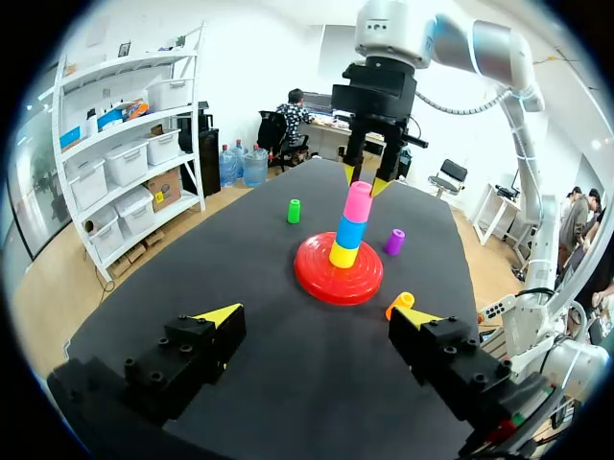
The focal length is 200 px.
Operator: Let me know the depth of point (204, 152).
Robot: 1587 millimeters.
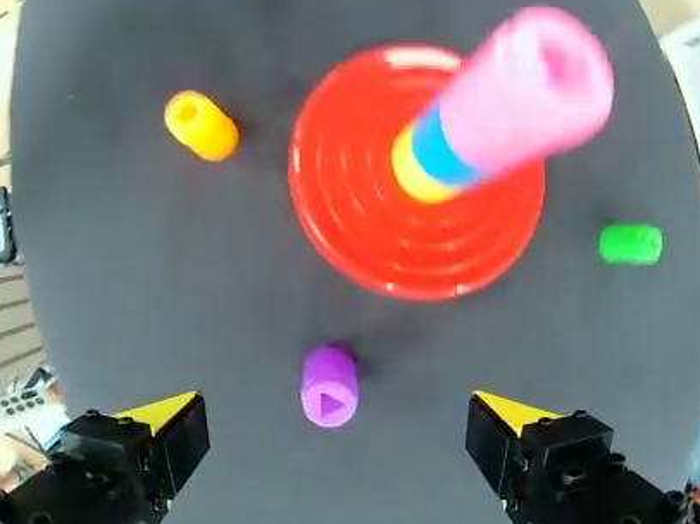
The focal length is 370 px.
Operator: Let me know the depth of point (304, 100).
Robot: 227 millimeters.
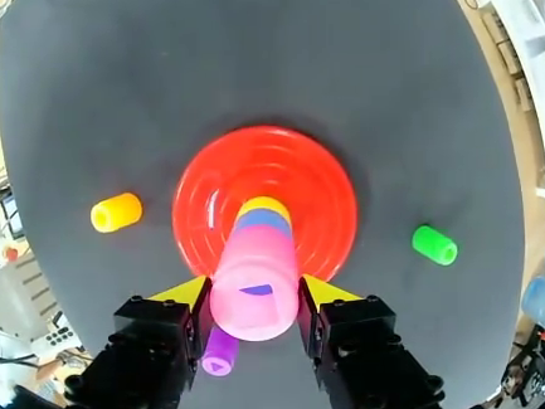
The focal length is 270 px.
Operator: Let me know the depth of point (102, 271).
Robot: 271 millimeters.
